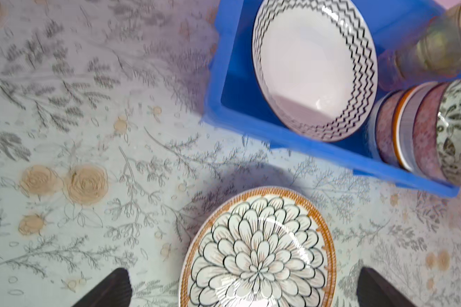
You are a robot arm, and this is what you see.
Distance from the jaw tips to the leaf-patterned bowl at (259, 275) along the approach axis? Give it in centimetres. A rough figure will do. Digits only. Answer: 14
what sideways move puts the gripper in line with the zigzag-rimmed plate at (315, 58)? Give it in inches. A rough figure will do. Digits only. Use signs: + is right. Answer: 4
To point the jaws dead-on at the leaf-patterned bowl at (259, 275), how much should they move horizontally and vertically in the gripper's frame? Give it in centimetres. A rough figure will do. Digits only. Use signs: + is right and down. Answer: [2, 18]
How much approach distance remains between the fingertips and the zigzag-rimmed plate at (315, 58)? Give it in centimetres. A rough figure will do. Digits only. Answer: 31
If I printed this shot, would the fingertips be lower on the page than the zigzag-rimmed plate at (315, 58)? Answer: yes
